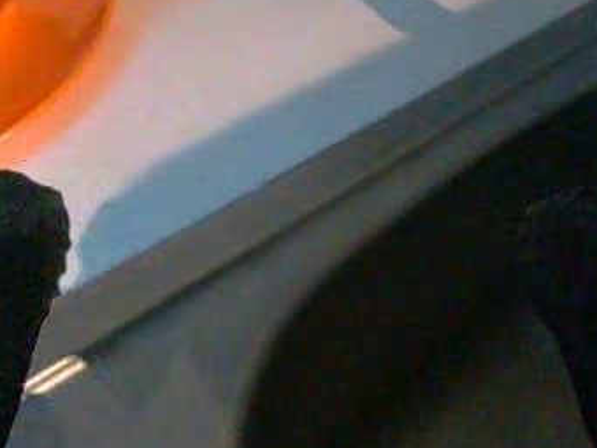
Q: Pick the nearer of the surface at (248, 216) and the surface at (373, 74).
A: the surface at (248, 216)
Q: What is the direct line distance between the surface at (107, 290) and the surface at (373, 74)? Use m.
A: roughly 0.141 metres
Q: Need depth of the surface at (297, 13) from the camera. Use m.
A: roughly 0.310 metres
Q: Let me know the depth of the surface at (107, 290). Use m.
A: roughly 0.201 metres
